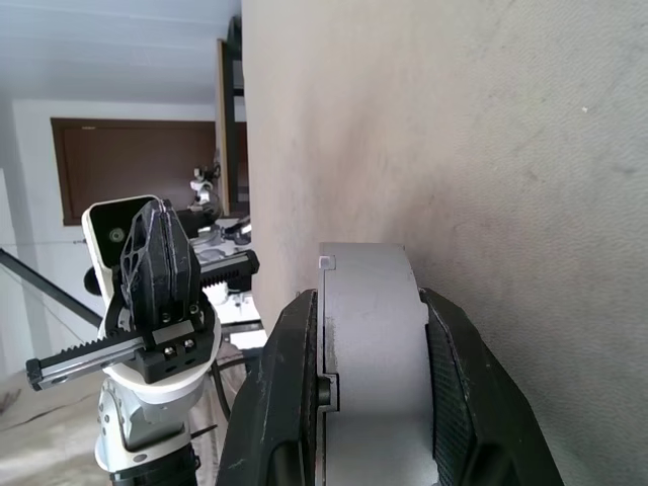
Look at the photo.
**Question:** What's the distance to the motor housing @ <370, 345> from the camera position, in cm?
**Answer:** 7.9 centimetres.

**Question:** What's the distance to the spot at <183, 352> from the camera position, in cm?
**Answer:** 17.2 centimetres.

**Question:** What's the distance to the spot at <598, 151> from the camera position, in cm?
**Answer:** 7.3 centimetres.

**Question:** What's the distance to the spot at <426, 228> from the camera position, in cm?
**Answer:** 13.2 centimetres.

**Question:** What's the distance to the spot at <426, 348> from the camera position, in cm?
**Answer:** 7.9 centimetres.

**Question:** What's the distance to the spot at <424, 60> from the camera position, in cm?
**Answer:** 13.0 centimetres.

